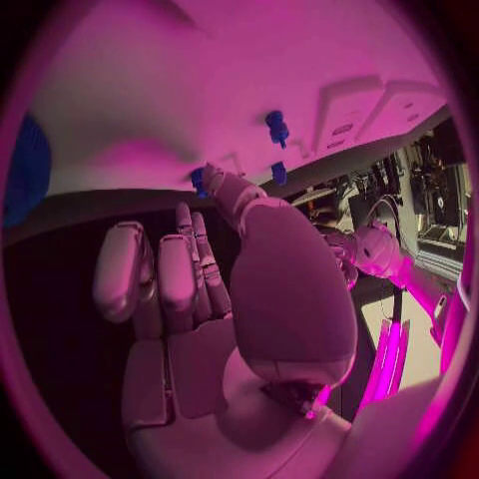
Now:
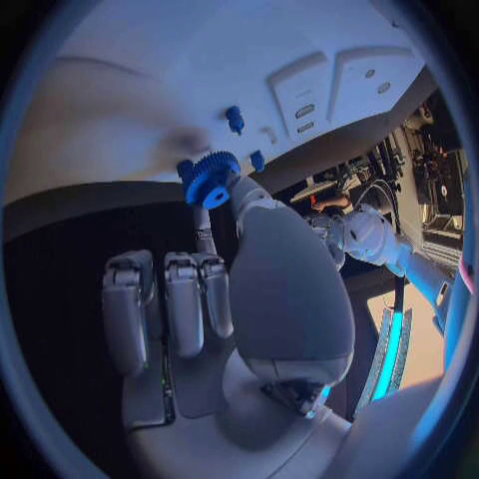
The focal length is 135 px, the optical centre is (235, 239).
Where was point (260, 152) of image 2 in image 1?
[283, 163]
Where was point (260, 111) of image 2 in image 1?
[301, 122]
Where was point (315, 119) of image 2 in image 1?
[347, 137]
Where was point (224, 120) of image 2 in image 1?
[263, 126]
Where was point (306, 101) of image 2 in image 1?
[349, 120]
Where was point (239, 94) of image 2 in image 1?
[290, 99]
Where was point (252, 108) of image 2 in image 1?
[296, 118]
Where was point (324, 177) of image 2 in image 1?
[325, 184]
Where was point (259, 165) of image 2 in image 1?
[282, 176]
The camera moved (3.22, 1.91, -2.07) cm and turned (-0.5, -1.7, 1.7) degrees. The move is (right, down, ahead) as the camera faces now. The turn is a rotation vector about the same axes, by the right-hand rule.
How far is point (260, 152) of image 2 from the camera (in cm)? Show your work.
In image 1: (283, 163)
Lens distortion: too large to triangulate
Depth by eye ≈ 19.0 cm
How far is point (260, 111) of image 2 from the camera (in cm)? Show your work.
In image 1: (301, 122)
Lens distortion: too large to triangulate
Depth by eye ≈ 11.0 cm
